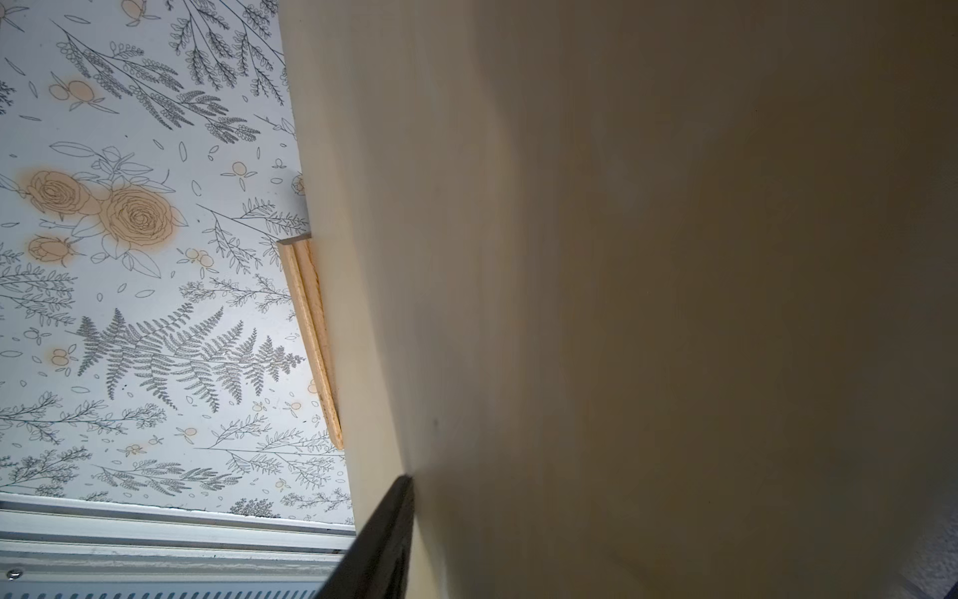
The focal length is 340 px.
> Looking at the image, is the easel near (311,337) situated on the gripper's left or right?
left
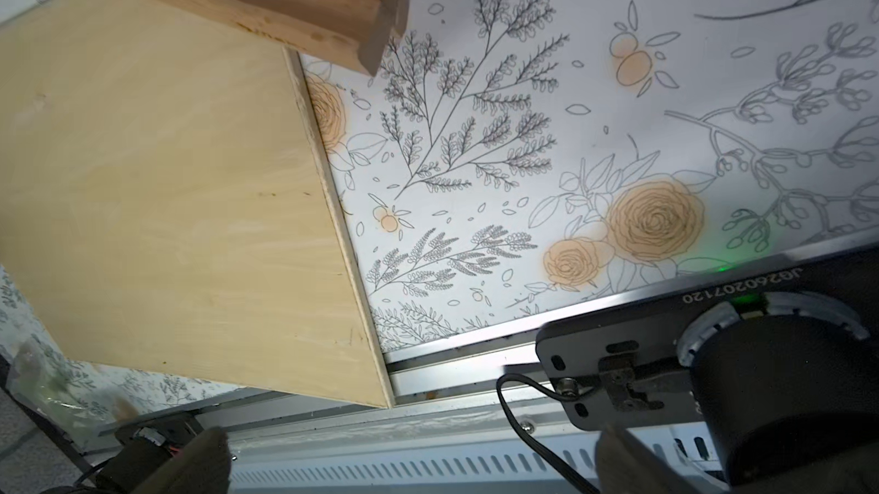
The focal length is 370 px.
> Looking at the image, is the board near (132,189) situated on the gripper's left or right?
left
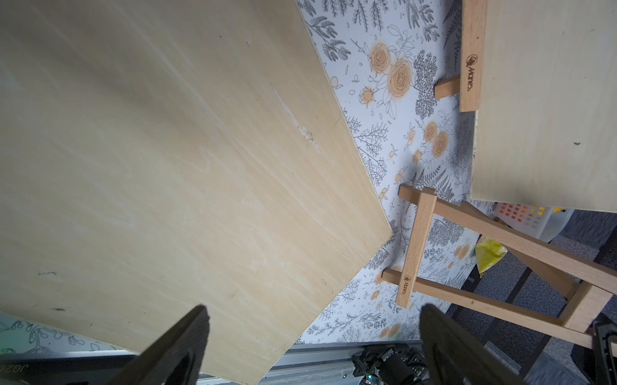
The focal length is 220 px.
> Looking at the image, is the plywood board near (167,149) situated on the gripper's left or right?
left
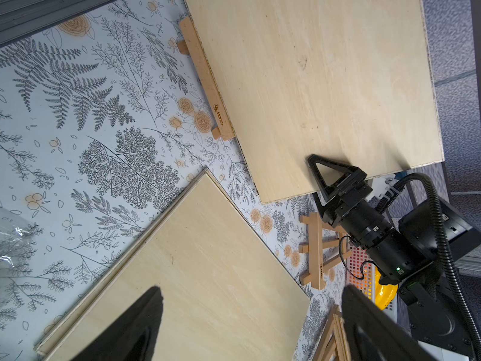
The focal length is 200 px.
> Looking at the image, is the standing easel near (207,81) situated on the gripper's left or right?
left
